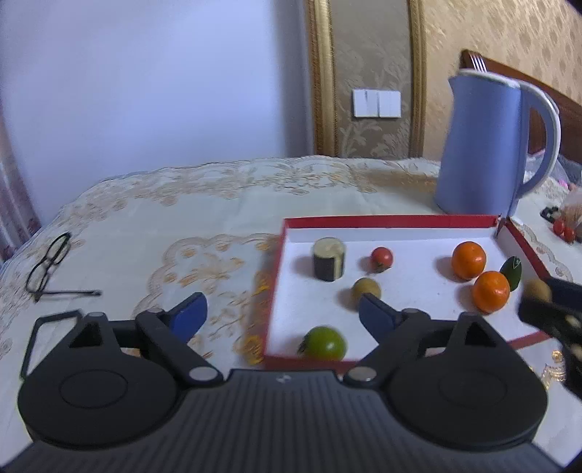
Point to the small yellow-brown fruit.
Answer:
(365, 287)

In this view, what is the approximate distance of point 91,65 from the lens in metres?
0.633

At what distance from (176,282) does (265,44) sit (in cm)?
77.7

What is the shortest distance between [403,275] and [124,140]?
943mm

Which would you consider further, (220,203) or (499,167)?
(220,203)

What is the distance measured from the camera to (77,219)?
0.465 m

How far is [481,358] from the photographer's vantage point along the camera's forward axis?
0.052m

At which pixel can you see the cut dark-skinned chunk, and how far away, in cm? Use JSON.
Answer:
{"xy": [328, 259], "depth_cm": 26.5}

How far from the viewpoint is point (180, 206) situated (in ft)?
1.503

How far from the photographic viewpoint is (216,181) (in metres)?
0.538

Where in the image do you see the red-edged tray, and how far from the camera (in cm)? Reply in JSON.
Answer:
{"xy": [385, 221], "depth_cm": 32.3}

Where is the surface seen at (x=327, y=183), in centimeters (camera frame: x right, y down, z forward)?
(8.1, -8.6, 49.1)

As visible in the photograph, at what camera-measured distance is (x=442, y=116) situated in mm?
849

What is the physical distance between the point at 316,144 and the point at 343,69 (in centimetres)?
26.0

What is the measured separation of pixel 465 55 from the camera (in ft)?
2.328

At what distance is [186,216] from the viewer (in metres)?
0.428

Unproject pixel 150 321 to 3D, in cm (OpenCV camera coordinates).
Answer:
(-4.9, 3.4, 8.8)

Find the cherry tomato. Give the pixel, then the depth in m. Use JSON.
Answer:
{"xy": [381, 256], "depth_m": 0.275}

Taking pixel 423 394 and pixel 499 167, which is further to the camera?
pixel 499 167

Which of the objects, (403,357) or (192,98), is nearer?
(403,357)

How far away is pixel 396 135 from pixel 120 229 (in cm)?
86.1
